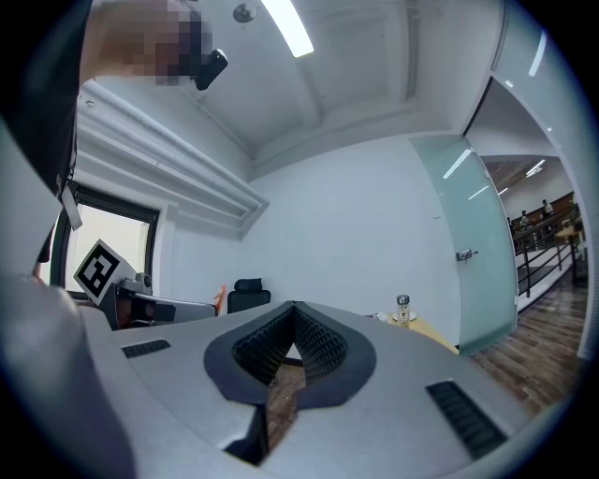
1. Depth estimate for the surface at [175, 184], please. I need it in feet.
3.8
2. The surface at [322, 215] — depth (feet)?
4.9
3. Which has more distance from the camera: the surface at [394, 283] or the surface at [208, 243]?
surface at [208, 243]
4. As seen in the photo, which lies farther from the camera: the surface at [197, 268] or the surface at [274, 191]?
surface at [274, 191]
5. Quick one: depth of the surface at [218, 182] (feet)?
4.4
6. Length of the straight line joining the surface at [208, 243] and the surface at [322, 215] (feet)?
4.4
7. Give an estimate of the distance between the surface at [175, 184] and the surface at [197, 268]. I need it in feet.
3.0
